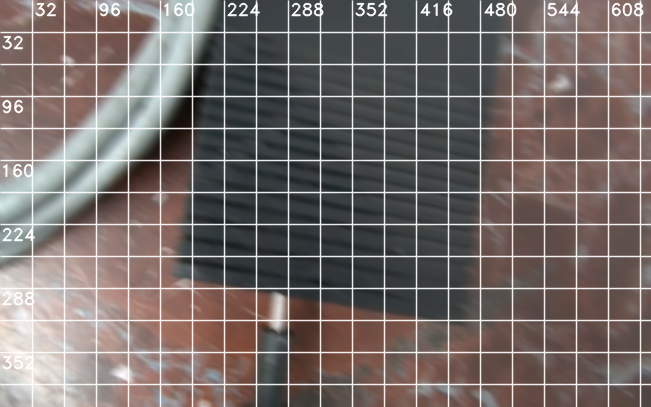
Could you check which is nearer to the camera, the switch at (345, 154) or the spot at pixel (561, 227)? The switch at (345, 154) is closest.
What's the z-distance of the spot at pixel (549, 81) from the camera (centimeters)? Roughly 12.8 cm from the viewpoint.
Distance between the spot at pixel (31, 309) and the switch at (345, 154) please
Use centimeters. roughly 9.0 cm
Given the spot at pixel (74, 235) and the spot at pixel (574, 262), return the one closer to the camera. It looks like the spot at pixel (74, 235) is nearer.
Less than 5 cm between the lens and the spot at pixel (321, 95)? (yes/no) No.
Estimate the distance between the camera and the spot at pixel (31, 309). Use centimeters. Somewhere near 7.7 cm.
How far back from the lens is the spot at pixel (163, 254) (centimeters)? It's roughly 8.9 cm from the lens.
